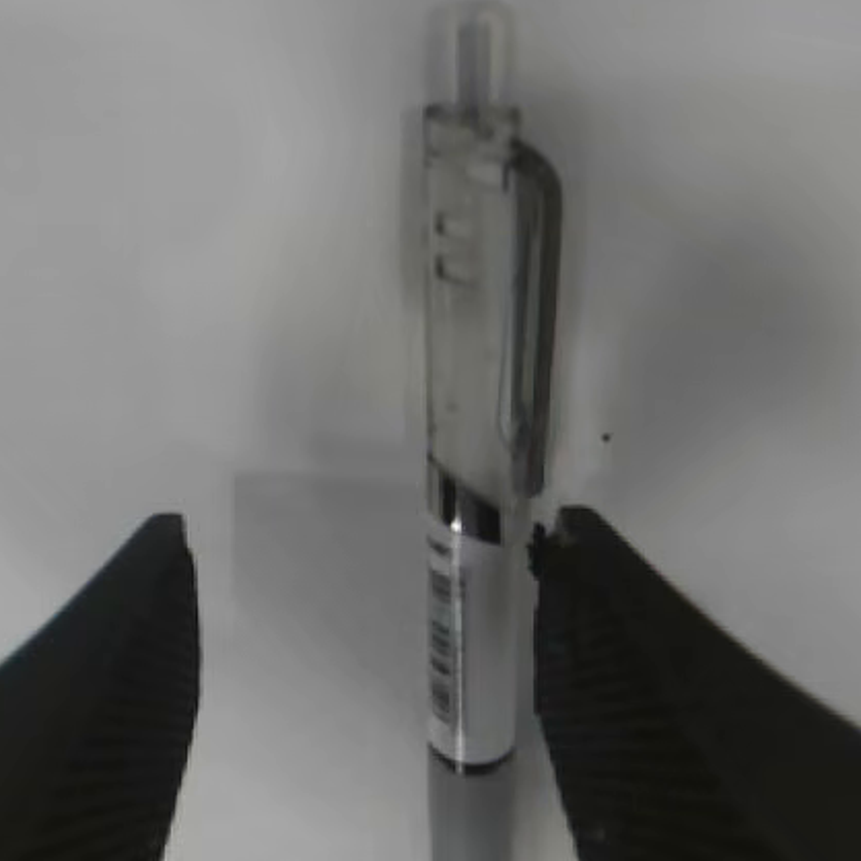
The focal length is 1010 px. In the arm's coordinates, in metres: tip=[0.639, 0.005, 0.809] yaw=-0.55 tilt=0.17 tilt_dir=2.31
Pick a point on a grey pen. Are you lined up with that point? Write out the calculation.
Grey pen: pixel (493, 190)
Spot straight below the gripper: (374, 488)
Gap right in the picture ≈ 0.013 m
Gap up in the picture ≈ 0.042 m
Picture right, in the arm's axes = (cos(yaw), sin(yaw)) = (cos(-0.55), sin(-0.55)) = (0.853, -0.523)
Picture up, in the arm's axes = (-sin(yaw), cos(yaw)) = (0.523, 0.853)
Move = gap right · picture right + gap up · picture up = 0.013 · (0.853, -0.523) + 0.042 · (0.523, 0.853) = (0.033, 0.029) m
Goal = tip + move = (0.639, 0.005) + (0.033, 0.029) = (0.672, 0.034) m
Distance to move = √(0.033² + 0.029²) = 0.044 m
Lined up (within 0.02 m)? 0.044 ≥ 0.02, so no
